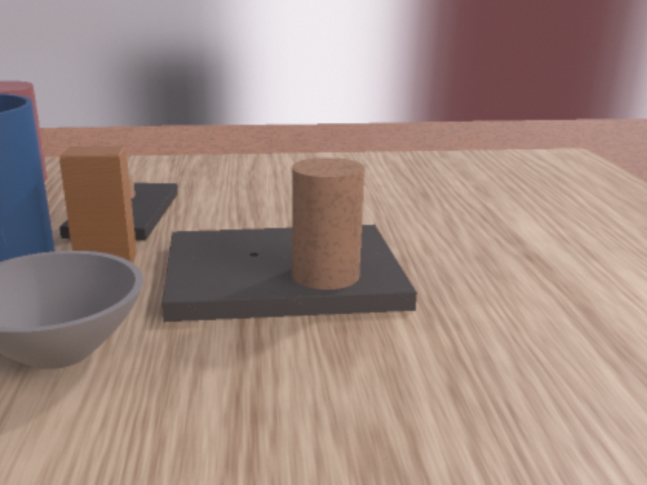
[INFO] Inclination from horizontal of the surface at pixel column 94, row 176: 90°
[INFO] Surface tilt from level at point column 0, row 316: 49°
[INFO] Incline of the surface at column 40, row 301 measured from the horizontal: 49°
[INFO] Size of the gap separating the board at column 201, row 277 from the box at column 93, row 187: 2.3 centimetres
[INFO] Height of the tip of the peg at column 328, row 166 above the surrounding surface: 6.3 centimetres
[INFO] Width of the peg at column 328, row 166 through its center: 3.9 centimetres
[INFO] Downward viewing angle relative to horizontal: 22°
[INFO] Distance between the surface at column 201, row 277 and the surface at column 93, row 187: 8.6 centimetres
